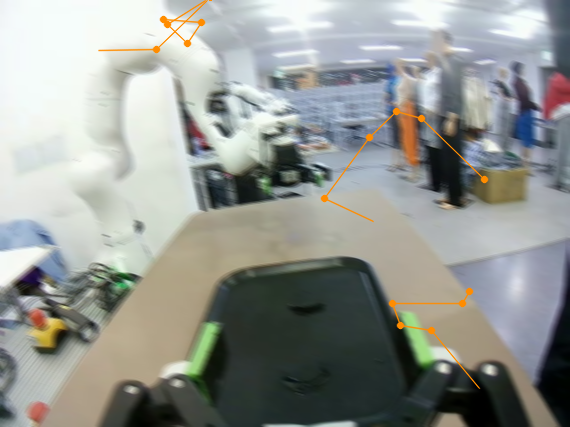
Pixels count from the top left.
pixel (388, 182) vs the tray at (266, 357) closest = The tray at (266, 357)
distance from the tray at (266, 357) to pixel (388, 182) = 13 feet
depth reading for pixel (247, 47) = 17 feet
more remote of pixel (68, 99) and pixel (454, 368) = Pixel (68, 99)
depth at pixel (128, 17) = 5 feet
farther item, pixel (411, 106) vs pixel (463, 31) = Pixel (463, 31)
